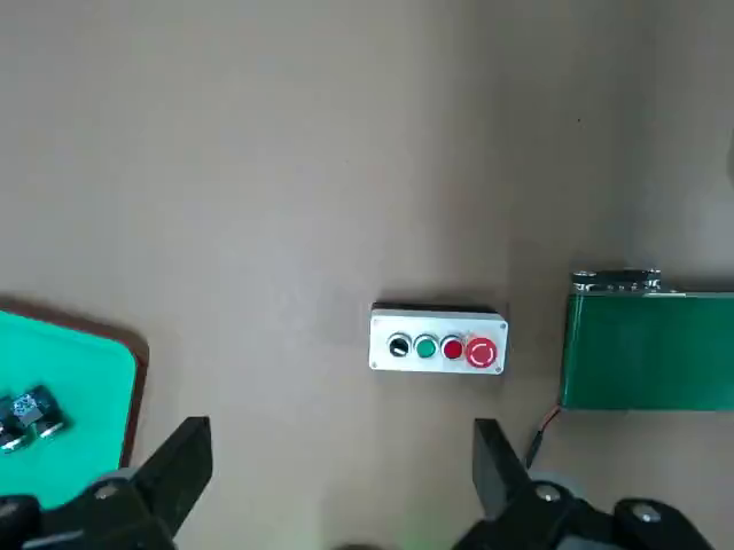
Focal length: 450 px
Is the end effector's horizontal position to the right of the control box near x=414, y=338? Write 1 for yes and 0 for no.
0
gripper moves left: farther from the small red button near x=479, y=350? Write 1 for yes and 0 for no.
1
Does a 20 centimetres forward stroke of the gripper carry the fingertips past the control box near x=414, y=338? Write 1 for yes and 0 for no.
0
